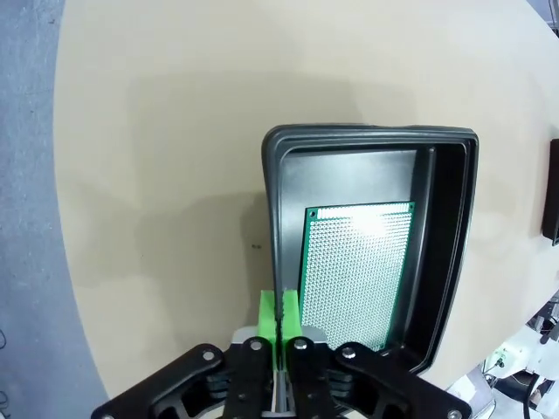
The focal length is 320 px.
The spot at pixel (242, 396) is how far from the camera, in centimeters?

9.0 cm or so.

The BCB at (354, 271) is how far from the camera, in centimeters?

18.5 cm or so.

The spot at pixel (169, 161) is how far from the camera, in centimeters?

15.9 cm or so.

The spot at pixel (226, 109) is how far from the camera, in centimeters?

16.5 cm or so.

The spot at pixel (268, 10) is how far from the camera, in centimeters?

16.0 cm or so.

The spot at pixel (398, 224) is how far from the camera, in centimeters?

18.5 cm or so.

